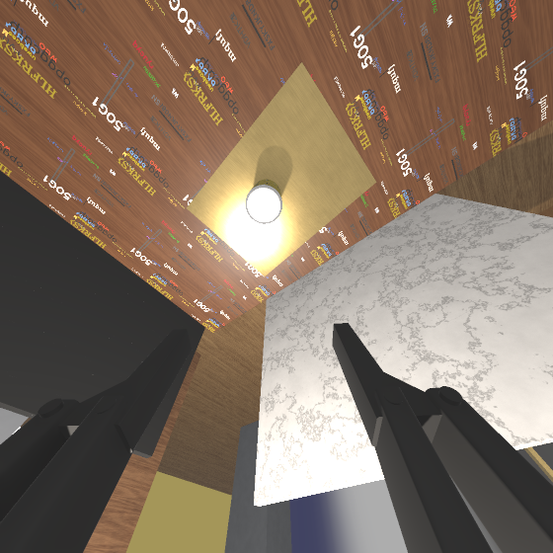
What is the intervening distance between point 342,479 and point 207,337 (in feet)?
5.120

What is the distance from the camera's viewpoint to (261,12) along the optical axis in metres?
0.311

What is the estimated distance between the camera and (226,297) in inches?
23.47

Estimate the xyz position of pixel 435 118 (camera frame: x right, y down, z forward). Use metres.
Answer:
(0.309, -0.307, 0.380)

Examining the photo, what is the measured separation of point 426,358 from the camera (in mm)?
478

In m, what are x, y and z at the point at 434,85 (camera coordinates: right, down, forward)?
(0.287, -0.347, 0.356)

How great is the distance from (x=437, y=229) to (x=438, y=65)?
0.550m

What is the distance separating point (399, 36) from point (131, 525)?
6.639 feet

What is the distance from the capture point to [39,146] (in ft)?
1.310

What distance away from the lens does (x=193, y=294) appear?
23.22 inches

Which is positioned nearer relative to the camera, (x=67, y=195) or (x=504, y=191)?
(x=67, y=195)

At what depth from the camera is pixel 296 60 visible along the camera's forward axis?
1.112 ft

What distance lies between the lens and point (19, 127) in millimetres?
384

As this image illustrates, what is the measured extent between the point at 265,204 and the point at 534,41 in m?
0.527

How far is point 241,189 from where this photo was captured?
441mm

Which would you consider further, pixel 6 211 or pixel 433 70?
pixel 6 211

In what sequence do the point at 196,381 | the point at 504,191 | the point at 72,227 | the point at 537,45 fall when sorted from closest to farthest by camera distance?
the point at 537,45
the point at 72,227
the point at 504,191
the point at 196,381

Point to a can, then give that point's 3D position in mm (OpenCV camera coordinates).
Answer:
(264, 201), at (-21, -129, 340)
